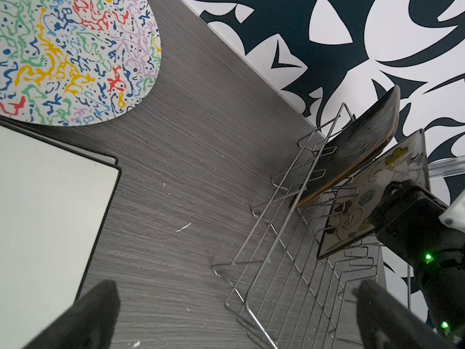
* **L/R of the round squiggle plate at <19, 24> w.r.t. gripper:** left
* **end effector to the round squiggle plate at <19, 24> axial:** 0.212 m
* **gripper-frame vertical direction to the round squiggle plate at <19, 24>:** up
